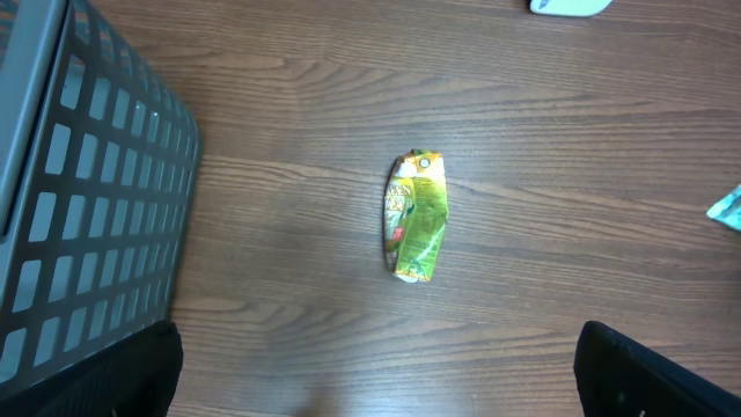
Looking at the image, is the grey plastic lattice basket at pixel 101,143 situated on the gripper's left or right? Reply in plain English.
Answer:
That's left.
How far forward along the gripper's axis does the grey plastic lattice basket at pixel 101,143 sit relative to the gripper's fingertips? Use m. Reply in plain English.
Answer:
Something like 0.153 meters.
From the wrist camera's point of view, how high or low is the grey plastic lattice basket at pixel 101,143 relative to the gripper's aim? Use m. Reply in plain English.
Answer:
Move 0.008 meters up.
